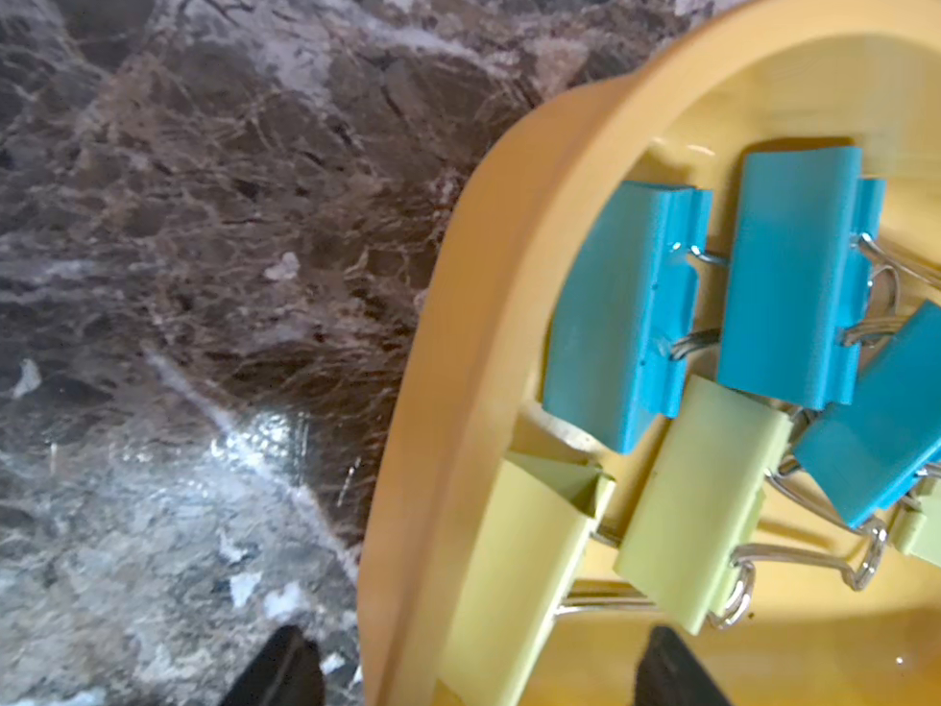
| required vertical TCP shift to the small folded-metal binder clips at (784, 278), wrist frame | Up 3.0 centimeters |
| forward reach from the gripper tips to the small folded-metal binder clips at (784, 278) | 6.0 centimeters |
| L/R of the small folded-metal binder clips at (784, 278) w.r.t. gripper | Right |
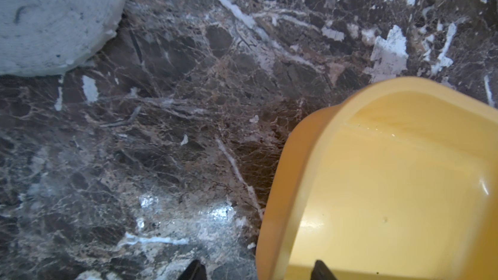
| required vertical TCP shift to the white disc at (39, 25), wrist frame | Up 9.8 centimeters |
| forward reach from the gripper tips to the white disc at (39, 25) | 5.3 centimeters |
| L/R of the white disc at (39, 25) w.r.t. gripper | Left |
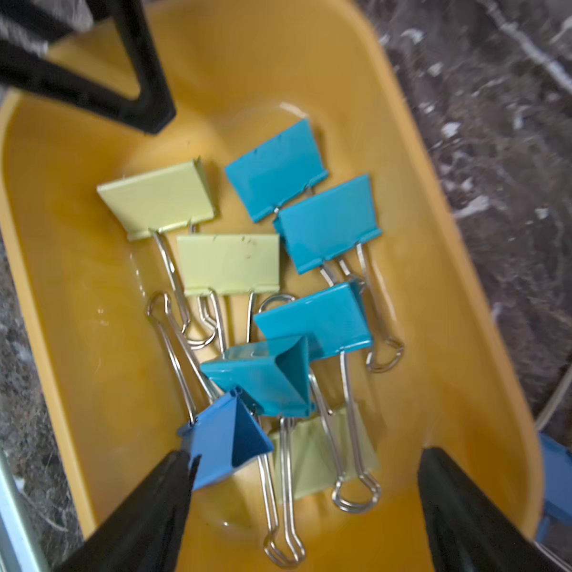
| required vertical TCP shift to the storage box at (456, 306), wrist frame | Up 2.3 centimeters |
| forward reach from the gripper tips to the dark blue clip at (224, 446) | 3.5 centimeters |
| L/R of the storage box at (456, 306) w.r.t. gripper | Right |
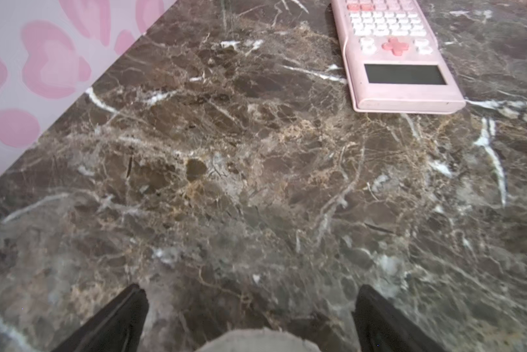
| required vertical TCP shift to the grey disc at (257, 348), wrist frame | Down 3.6 centimeters |
